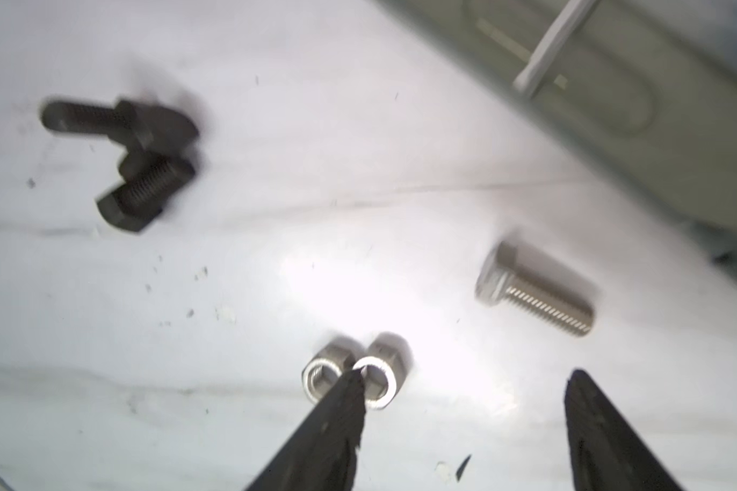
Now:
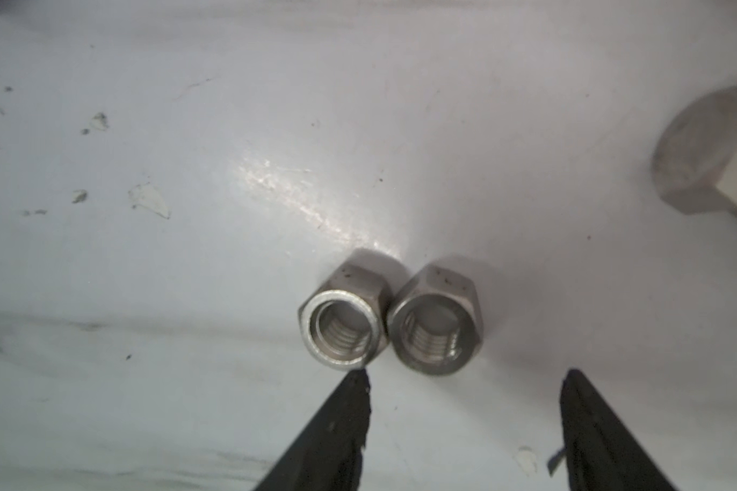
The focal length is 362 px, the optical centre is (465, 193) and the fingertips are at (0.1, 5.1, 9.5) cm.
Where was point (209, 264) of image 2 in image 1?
[255, 348]
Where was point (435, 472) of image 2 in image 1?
[388, 484]
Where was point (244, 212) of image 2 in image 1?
[274, 317]
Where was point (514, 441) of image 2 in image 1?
[433, 458]
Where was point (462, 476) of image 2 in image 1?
[405, 486]
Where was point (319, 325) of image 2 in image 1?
[313, 382]
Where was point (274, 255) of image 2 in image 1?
[290, 341]
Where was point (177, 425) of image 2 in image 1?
[232, 458]
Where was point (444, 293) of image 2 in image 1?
[376, 358]
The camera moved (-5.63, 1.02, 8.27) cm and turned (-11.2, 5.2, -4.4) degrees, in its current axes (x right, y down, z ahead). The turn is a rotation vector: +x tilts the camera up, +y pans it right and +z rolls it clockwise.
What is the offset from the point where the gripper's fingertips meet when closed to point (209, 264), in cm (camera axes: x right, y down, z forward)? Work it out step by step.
In image 1: (255, 348)
Lens distortion: small
With the camera's turn undone = (255, 348) rotated by (11.2, -5.2, 4.4) degrees = (214, 259)
Disparity in x = 214 − 209 = 5 px, too small to triangulate
Depth by eye ≈ 10.9 cm
Right of the camera = (x − centre x) × depth ÷ focal length = (209 − 465) × 10.9 ÷ 362 = -7.7 cm
Down from the camera = (y − centre y) × depth ÷ focal length = (264 − 193) × 10.9 ÷ 362 = 2.1 cm
Offset = (right, down, depth) − fingertips = (-7.7, 2.1, 10.9) − (0.1, 5.1, 9.5) = (-7.8, -3.0, 1.4) cm
If I closed now, would that point be between the fingertips? no
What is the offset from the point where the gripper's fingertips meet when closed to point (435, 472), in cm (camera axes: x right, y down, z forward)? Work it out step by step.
In image 1: (388, 484)
Lens distortion: small, but non-square pixels can throw off triangulation
Depth by eye ≈ 12.0 cm
Right of the camera ≈ -1.0 cm
Down from the camera ≈ 8.7 cm
Offset = (right, down, depth) − fingertips = (-1.0, 8.7, 12.0) − (0.1, 5.1, 9.5) = (-1.1, 3.6, 2.5) cm
If I closed now, would that point be between the fingertips? no
